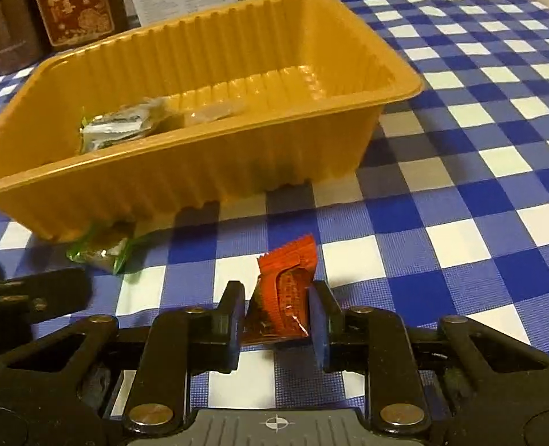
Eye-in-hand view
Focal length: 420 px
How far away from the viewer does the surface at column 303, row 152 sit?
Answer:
8.9 inches.
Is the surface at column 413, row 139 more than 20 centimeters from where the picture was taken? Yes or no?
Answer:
Yes.
